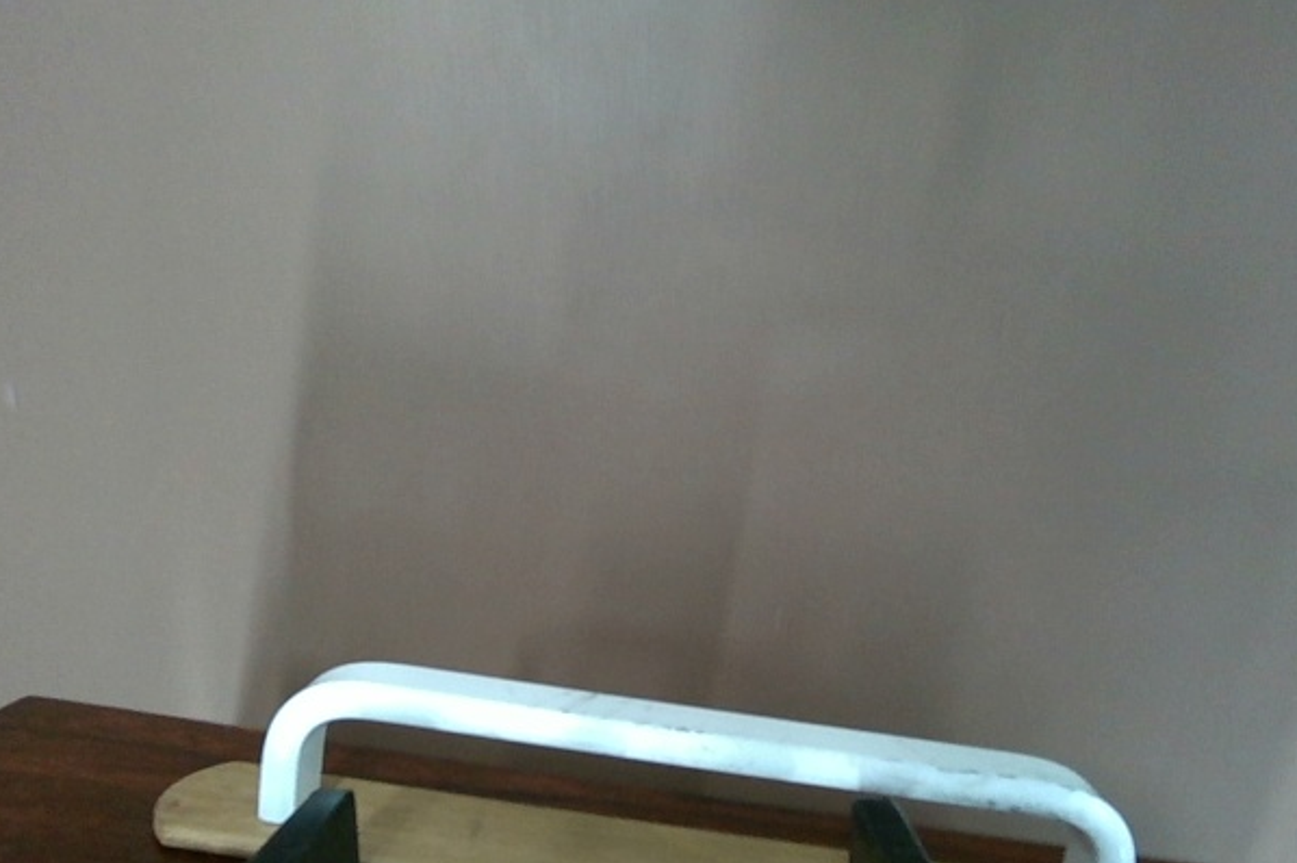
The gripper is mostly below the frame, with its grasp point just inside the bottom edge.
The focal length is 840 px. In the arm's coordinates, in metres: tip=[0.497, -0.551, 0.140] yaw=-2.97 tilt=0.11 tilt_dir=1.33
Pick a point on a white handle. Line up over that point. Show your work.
White handle: pixel (692, 744)
Where the gripper would land: (645, 616)
Gap right in the picture ≈ 0.018 m
Gap up in the picture ≈ 0.022 m (measured in the arm's xy plane; from this camera angle, the point appears below the landing spot)
Picture right, in the arm's axes = (cos(yaw), sin(yaw)) = (cos(-2.97), sin(-2.97)) = (-0.985, -0.171)
Picture up, in the arm's axes = (-sin(yaw), cos(yaw)) = (0.171, -0.985)
Move = gap right × picture right + gap up × picture up = 0.018 × (-0.985, -0.171) + 0.022 × (0.171, -0.985) = (-0.014, -0.025) m
Target = tip + move = (0.497, -0.551) + (-0.014, -0.025) = (0.483, -0.576) m
Length of the move = √((-0.014)² + (-0.025)²) = 0.029 m
Already lined up (within 0.02 m)? 0.029 ≥ 0.02, so no
